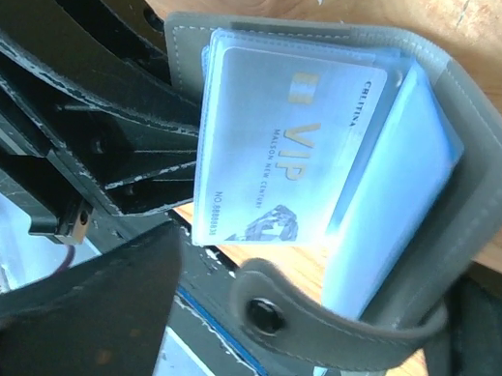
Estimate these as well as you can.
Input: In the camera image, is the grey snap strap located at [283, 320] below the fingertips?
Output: yes
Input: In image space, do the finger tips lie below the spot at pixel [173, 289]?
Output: no
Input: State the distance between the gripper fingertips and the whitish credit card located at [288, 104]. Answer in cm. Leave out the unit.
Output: 4.7
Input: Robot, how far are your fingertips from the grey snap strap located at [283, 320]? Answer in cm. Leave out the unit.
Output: 6.8
